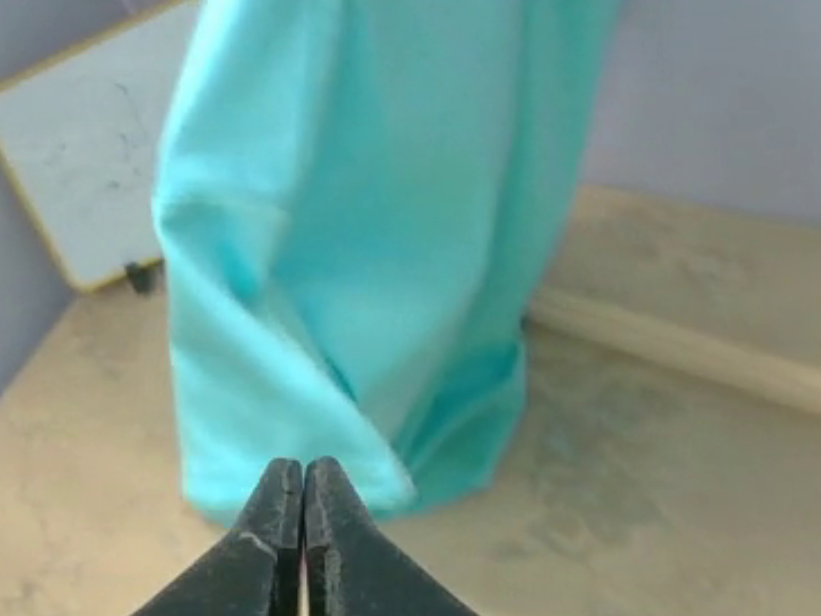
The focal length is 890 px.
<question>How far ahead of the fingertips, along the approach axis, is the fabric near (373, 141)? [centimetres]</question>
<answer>22.8 centimetres</answer>
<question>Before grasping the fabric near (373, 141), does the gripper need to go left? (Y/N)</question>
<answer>N</answer>
